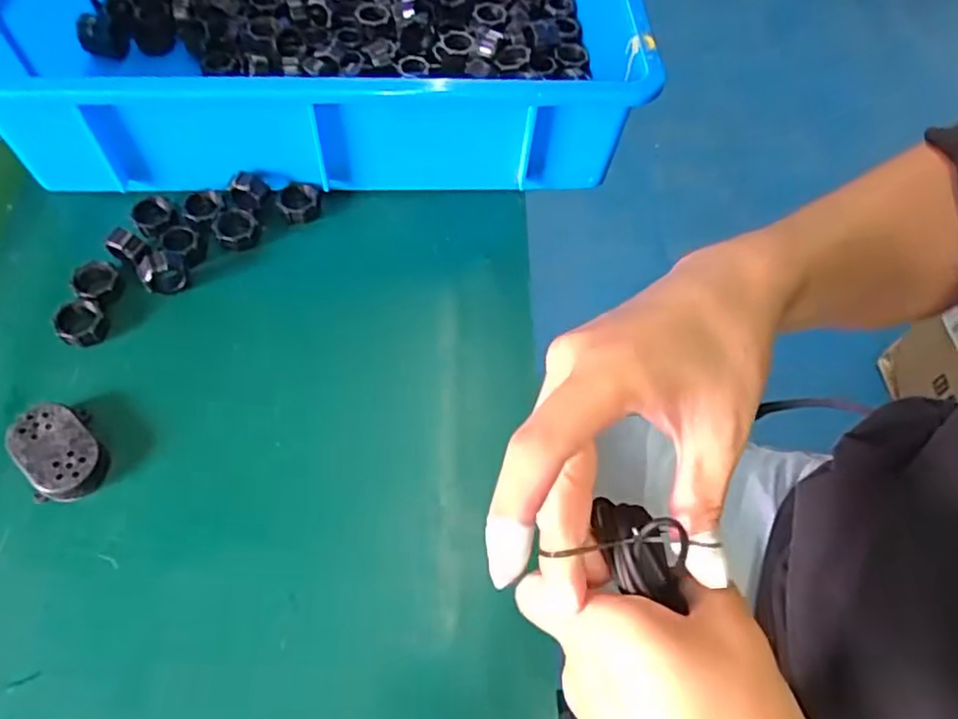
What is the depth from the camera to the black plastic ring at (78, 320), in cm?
37.7
